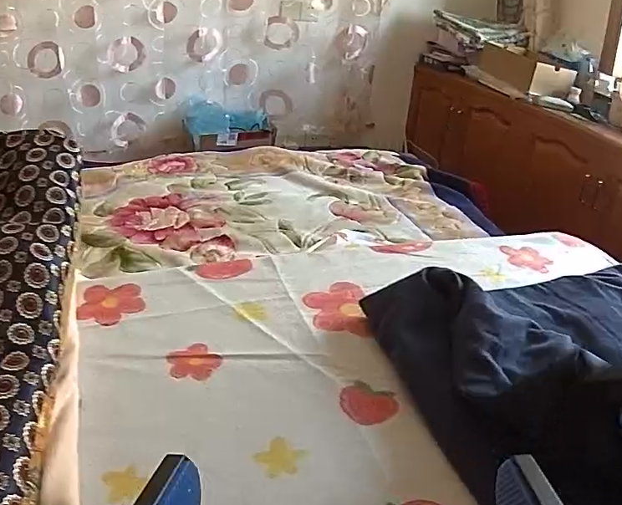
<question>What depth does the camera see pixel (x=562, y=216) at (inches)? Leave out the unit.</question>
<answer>59.1</answer>
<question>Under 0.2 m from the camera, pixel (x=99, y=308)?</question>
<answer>no</answer>
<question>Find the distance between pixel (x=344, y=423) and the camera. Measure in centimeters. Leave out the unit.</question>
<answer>25.7</answer>
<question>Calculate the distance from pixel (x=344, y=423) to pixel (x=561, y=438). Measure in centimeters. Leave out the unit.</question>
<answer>11.3</answer>
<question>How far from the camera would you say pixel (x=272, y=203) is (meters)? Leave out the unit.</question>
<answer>1.135</answer>
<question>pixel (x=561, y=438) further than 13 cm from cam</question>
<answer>yes</answer>
